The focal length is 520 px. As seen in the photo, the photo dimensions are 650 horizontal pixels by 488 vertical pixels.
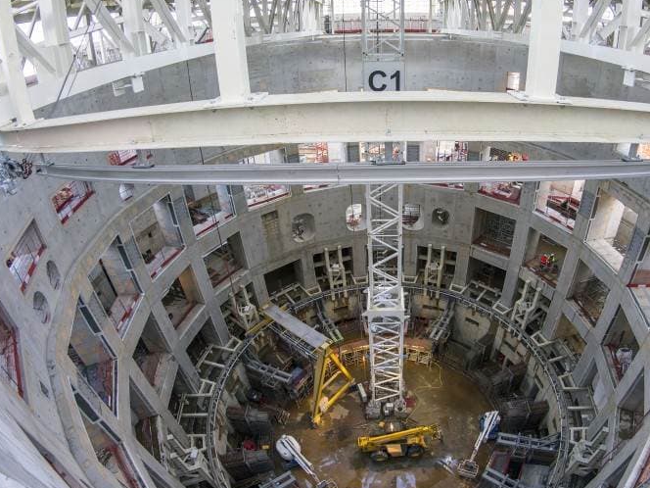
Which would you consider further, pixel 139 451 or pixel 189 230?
pixel 189 230

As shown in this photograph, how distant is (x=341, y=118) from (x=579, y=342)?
15.1m

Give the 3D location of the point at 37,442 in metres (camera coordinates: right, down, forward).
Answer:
(-3.47, 2.41, 6.94)

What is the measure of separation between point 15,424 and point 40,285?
190 inches

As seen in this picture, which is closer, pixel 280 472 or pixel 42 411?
pixel 42 411

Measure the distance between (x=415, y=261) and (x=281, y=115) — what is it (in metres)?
16.2

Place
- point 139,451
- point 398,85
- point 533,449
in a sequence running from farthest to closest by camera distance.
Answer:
point 533,449 > point 139,451 > point 398,85

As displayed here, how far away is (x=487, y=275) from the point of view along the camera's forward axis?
21.2 m

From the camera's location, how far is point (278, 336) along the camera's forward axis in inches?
789

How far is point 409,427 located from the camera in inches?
687

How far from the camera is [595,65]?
12855mm

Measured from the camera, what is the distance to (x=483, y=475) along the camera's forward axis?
14.6 m

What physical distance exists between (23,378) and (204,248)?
8.83 meters

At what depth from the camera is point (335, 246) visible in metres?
21.0

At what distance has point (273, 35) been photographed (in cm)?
1745

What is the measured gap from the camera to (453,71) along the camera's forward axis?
1841 cm

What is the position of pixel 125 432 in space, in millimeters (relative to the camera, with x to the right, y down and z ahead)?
(-4274, 4084, 12118)

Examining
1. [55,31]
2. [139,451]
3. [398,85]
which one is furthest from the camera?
[139,451]

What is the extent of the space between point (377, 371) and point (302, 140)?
1280cm

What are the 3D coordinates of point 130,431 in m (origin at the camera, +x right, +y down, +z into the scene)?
(-4.37, 4.26, 12.70)

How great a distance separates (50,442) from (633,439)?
11.2m

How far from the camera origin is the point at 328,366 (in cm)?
1876

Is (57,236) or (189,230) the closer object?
(57,236)
